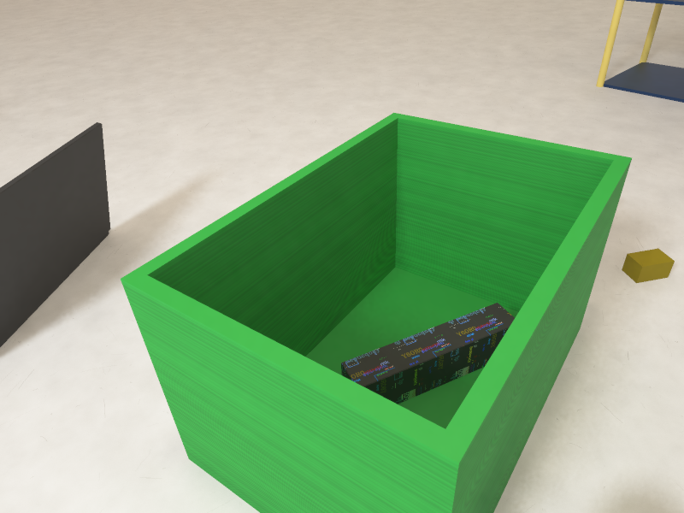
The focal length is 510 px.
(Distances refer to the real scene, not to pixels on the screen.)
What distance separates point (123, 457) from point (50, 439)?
86 mm

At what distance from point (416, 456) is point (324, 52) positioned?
5.528 feet

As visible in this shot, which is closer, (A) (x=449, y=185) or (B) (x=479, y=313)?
(B) (x=479, y=313)

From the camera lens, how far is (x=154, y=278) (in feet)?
1.215

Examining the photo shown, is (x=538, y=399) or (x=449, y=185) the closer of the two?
(x=538, y=399)

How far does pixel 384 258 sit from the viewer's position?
0.680 metres

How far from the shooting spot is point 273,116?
1248 mm

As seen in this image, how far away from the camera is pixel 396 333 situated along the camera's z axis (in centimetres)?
61.0

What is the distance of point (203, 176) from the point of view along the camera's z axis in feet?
3.259

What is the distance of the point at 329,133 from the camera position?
114.1 cm

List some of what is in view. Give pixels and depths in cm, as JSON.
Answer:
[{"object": "box", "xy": [431, 356], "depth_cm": 51.3}, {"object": "block", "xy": [647, 265], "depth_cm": 65.6}]

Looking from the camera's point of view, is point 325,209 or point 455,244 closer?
point 325,209

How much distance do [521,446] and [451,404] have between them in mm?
82

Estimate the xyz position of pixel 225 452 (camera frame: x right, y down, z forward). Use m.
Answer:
(-0.096, 0.161, 0.417)

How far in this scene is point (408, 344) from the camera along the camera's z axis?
20.74 inches

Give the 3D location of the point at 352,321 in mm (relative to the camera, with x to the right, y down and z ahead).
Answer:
(13, 80, 632)

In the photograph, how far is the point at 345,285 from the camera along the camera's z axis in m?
0.615

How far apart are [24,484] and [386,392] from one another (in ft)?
1.152
